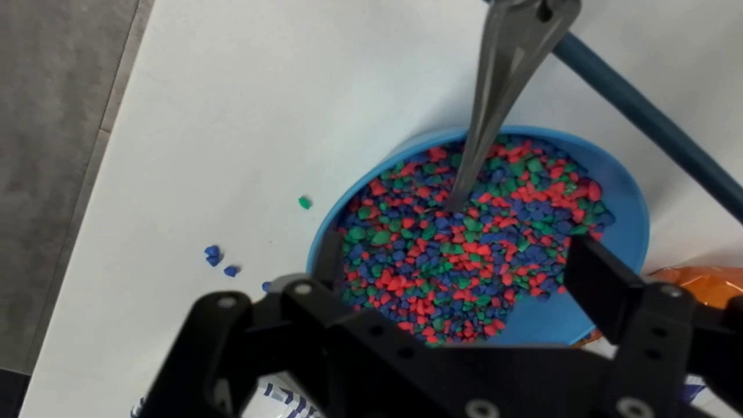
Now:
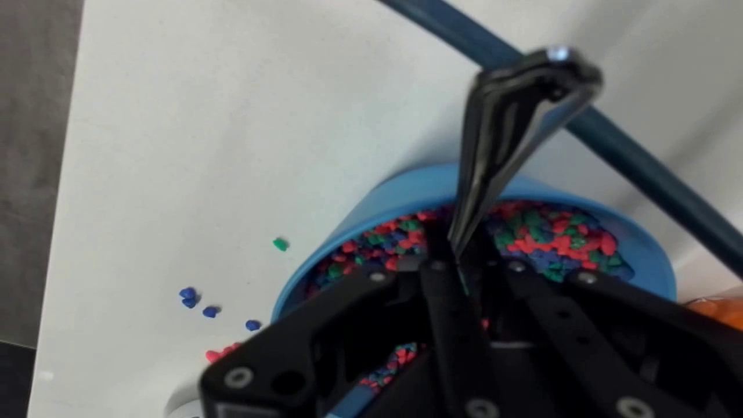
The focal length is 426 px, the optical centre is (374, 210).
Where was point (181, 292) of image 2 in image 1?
[206, 250]
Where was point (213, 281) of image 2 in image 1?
[238, 241]
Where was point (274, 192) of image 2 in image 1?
[305, 151]
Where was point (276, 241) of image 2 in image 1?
[301, 200]
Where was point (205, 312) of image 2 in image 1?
[226, 271]
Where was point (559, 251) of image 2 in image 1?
[553, 201]
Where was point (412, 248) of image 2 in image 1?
[429, 197]
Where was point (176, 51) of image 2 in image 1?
[237, 16]
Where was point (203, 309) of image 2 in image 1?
[224, 268]
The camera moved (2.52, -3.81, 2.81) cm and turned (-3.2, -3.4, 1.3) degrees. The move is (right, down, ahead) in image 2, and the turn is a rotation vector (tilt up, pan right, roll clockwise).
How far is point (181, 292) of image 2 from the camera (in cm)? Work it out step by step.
In image 1: (206, 250)
Lens distortion: small
With the camera's turn undone = (206, 250) rotated by (3.2, 3.4, -1.3) degrees = (236, 229)
Shift in y = 229 - 292 = -63 px
Pixels from centre = 229 - 210 = 19 px
Depth = (focal length * move down - pixels from centre * move ahead) / shift = (426 * (-3.81) - 19 * 2.81) / (-63) = (-1623.06 - 53.39) / (-63) = -1676.45 / (-63) = 26.6 cm
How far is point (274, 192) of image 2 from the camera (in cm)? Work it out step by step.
In image 1: (305, 151)
Lens distortion: small
With the camera's turn undone = (305, 151) rotated by (3.2, 3.4, -1.3) degrees = (329, 128)
Shift in y = 128 - 192 = -64 px
Pixels from centre = 128 - 210 = -82 px
Depth = (focal length * move down - pixels from centre * move ahead) / shift = (426 * (-3.81) - (-82) * 2.81) / (-64) = (-1623.06 - (-230.42)) / (-64) = -1392.64 / (-64) = 21.8 cm
